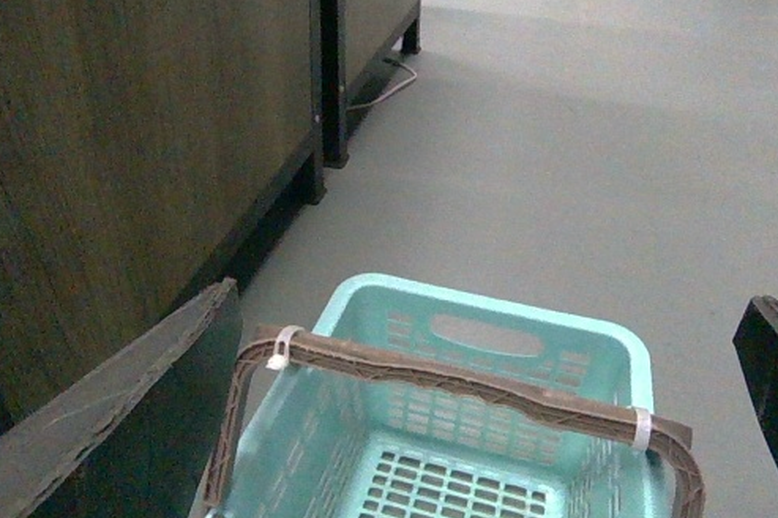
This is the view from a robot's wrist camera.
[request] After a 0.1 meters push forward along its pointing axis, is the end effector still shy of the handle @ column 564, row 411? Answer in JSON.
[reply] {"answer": true}
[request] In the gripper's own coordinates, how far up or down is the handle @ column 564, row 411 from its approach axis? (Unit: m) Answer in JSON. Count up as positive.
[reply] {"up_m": -0.24}
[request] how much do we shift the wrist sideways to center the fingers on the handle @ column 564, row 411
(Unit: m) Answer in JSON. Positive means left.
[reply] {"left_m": -0.07}
